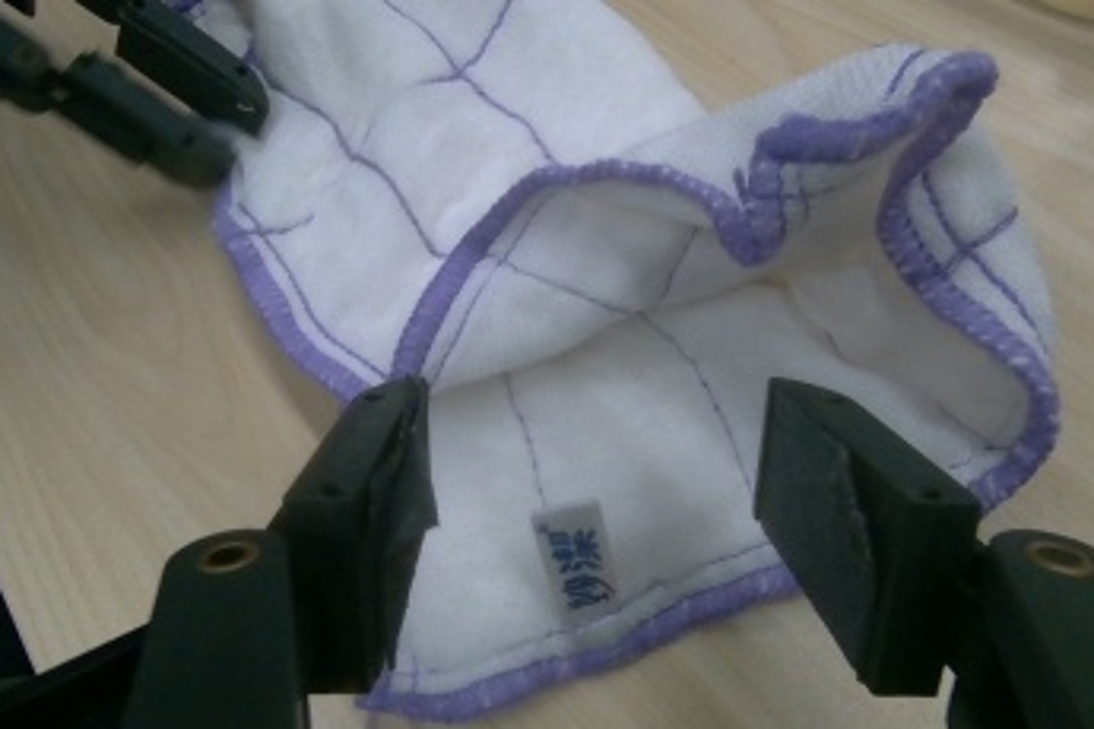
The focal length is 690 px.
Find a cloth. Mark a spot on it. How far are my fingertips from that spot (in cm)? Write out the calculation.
Where the fingertips would meet: pixel (586, 420), depth ≈ 11.2 cm
Cloth: pixel (524, 232), depth ≈ 14.2 cm
Forward = object depth − fingertip depth = 14.2 − 11.2 = 3.0 cm
Right of the fingertips ≈ -1.0 cm
Down from the fingertips ≈ -3.7 cm
Distance = √(forward² + right² + down²) = √(3.0² + (-1.0)² + (-3.7)²) = 4.9 cm
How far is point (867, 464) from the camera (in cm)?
7.5
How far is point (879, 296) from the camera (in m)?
0.13
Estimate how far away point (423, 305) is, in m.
0.14
